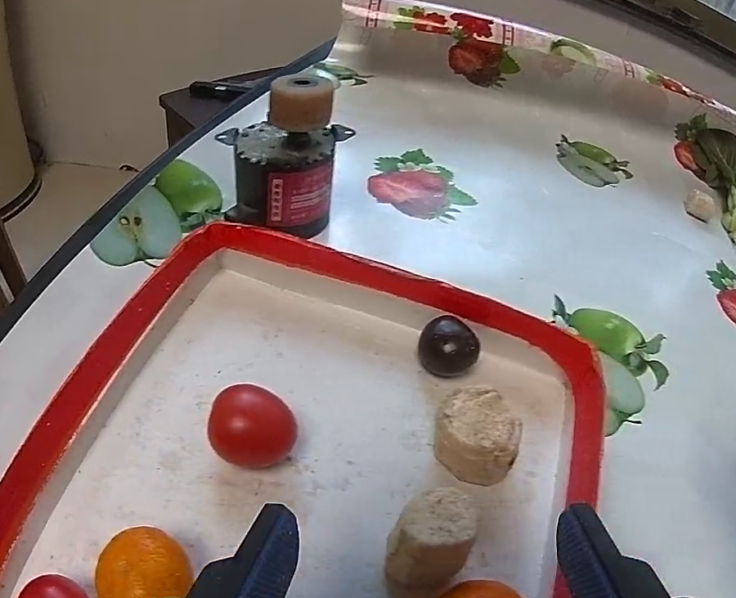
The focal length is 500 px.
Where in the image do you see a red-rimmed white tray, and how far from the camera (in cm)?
(43,434), 16.0 cm

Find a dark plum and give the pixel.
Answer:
(448, 347)

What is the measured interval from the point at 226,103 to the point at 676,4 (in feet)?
3.682

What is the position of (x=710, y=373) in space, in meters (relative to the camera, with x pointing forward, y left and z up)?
(0.255, -0.208, -0.039)

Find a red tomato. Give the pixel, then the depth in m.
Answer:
[252,426], 0.174 m

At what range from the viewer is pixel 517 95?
490 mm

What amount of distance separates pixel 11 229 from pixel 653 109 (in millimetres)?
1860

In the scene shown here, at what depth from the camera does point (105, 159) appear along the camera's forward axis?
1.695 meters

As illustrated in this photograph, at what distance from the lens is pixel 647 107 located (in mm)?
474

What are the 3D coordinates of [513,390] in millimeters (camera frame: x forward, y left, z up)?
(228, -69, -43)

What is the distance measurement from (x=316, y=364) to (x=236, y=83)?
1091 millimetres

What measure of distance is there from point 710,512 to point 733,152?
0.451 meters

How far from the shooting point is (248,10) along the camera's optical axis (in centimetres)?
122.2

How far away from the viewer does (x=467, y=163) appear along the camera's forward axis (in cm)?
38.4

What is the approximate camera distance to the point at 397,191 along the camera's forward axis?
34.2cm

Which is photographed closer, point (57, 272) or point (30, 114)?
point (57, 272)

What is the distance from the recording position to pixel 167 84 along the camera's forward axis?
1433 mm

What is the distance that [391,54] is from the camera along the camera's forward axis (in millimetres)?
496

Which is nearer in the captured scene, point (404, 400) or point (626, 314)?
point (404, 400)

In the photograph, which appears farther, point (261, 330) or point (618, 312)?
point (618, 312)
